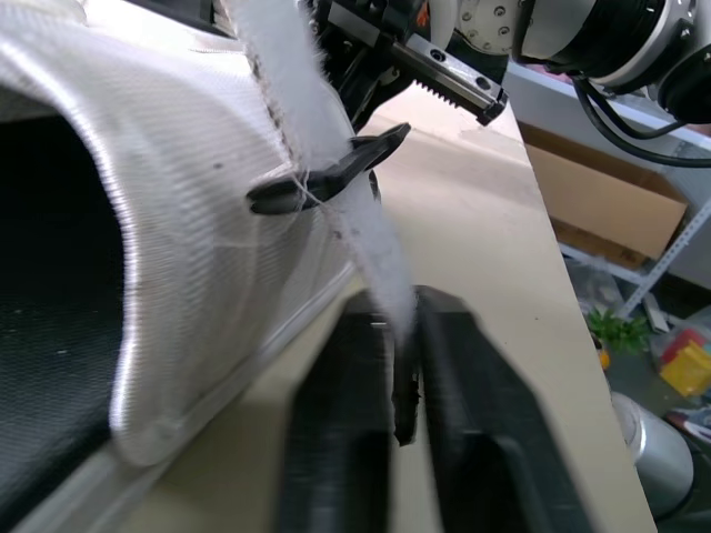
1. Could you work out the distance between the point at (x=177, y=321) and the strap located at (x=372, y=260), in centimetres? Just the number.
3.3
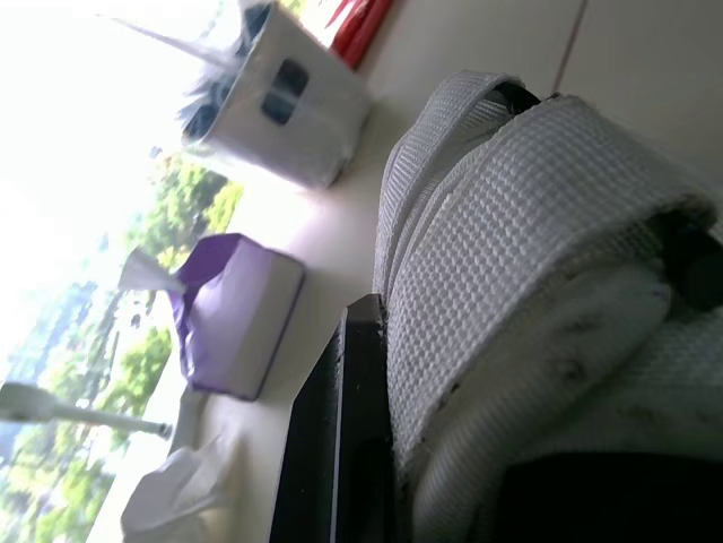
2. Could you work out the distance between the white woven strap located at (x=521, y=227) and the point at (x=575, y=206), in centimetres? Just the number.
0.7
